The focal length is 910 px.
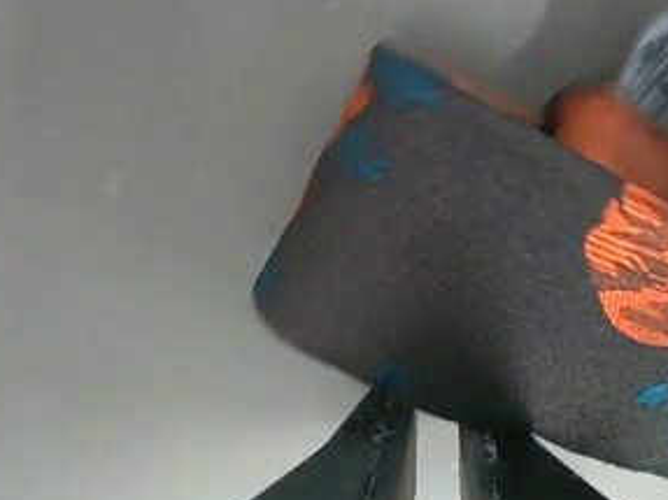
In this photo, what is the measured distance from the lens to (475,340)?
116 millimetres

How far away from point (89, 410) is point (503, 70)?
0.269 feet

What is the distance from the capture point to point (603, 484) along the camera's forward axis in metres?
0.161

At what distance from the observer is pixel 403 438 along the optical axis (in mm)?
123

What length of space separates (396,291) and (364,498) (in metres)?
0.032

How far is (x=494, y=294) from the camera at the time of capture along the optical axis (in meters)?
0.113

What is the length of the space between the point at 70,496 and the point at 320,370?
0.045 metres

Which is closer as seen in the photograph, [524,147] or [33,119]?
[524,147]

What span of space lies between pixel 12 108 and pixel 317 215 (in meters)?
0.044

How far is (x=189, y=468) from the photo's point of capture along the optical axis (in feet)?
0.496

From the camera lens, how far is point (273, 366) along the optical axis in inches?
5.72

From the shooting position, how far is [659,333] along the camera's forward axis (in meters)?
0.112

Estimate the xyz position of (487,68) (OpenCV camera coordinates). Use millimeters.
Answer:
(22, -26, 131)

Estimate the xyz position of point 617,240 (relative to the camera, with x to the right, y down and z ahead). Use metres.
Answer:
(0.035, -0.001, 0.109)

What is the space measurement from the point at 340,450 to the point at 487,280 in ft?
0.091

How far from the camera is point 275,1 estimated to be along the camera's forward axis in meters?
0.124

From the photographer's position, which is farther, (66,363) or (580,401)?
(66,363)

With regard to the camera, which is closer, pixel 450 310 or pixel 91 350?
pixel 450 310

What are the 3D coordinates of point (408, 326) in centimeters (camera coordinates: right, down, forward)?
(1.0, 1.0, 11.8)

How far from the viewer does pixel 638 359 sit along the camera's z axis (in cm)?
11.3

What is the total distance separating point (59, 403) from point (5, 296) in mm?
19
